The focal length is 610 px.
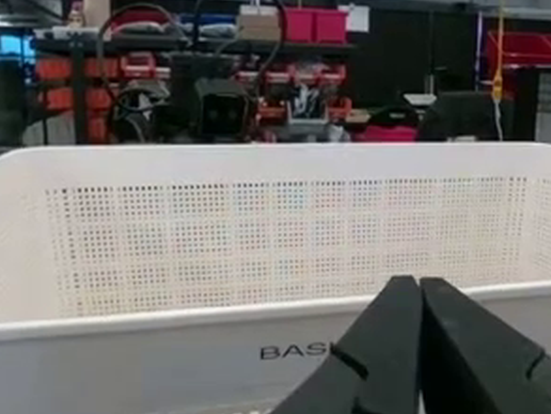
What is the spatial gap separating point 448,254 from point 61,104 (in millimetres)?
2378

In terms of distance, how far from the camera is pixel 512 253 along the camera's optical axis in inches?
17.48

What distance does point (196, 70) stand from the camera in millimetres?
632

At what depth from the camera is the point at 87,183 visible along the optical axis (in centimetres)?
39.4

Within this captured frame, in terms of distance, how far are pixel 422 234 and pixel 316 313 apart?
0.321m

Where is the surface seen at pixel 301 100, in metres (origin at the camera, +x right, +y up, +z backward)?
(0.111, 0.428, -2.453)

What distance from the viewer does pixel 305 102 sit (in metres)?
2.454

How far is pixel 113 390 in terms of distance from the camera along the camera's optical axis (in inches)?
4.92

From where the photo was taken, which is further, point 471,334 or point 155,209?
point 155,209

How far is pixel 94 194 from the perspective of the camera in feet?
1.298

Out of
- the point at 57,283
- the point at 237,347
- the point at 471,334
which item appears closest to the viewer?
the point at 471,334

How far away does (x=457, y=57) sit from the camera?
464.6cm

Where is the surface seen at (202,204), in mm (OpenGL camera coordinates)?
(-46, 2, -406)

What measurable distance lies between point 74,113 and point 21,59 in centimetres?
256.1

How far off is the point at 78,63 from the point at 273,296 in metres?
2.269

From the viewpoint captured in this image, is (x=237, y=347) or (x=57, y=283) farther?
(x=57, y=283)

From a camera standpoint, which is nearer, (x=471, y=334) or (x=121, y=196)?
(x=471, y=334)

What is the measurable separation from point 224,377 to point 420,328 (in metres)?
0.056

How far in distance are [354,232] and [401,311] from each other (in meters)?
0.341

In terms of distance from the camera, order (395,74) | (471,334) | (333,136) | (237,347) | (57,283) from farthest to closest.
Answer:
(395,74)
(333,136)
(57,283)
(237,347)
(471,334)

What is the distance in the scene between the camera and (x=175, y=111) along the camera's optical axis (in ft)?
2.145

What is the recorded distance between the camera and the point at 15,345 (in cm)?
12.0

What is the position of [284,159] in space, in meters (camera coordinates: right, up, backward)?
(0.007, 0.032, -0.410)
